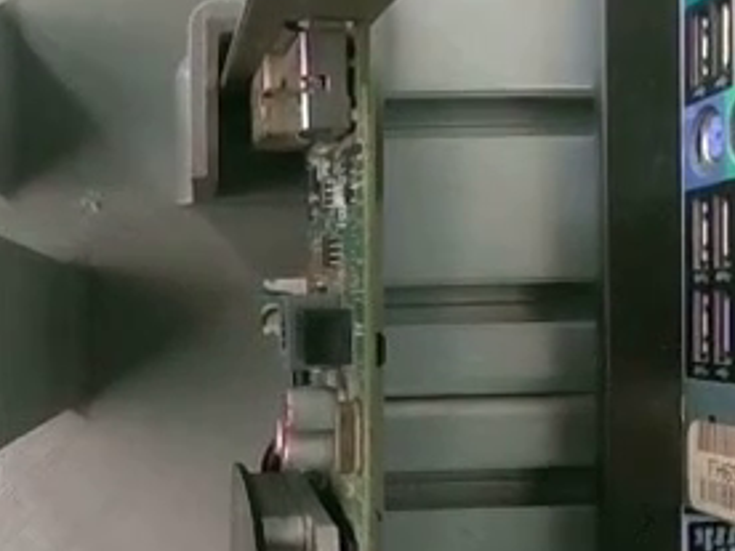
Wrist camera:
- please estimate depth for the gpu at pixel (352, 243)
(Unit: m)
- 0.143 m
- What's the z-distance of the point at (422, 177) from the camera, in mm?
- 227 mm
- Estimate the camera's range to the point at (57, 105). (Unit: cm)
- 21.3 cm
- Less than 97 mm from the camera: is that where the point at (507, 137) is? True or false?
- False
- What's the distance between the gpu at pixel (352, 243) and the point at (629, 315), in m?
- 0.090 m
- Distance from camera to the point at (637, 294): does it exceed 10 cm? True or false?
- True
